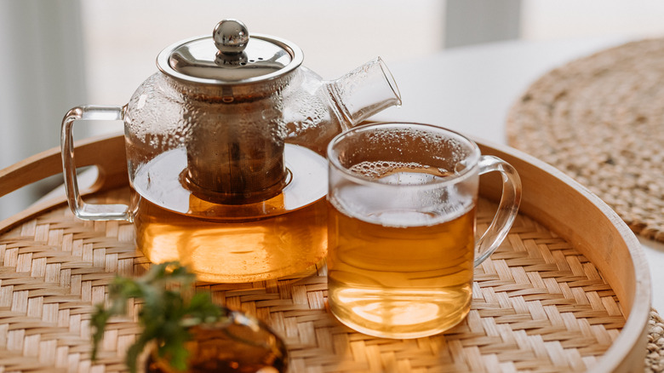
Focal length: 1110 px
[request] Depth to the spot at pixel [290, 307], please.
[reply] It's roughly 0.62 meters from the lens.
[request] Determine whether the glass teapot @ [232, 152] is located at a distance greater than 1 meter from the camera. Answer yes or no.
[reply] No.
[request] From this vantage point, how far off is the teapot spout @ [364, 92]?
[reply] The camera is 0.65 meters from the teapot spout @ [364, 92].
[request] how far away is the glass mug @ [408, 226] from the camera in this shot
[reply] 0.56 meters.
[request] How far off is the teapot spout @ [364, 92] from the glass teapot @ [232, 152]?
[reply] ~0.09 meters
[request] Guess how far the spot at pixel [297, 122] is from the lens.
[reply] The spot at pixel [297, 122] sits about 0.64 meters away.
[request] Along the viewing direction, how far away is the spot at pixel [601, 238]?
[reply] Roughly 0.65 meters from the viewpoint.
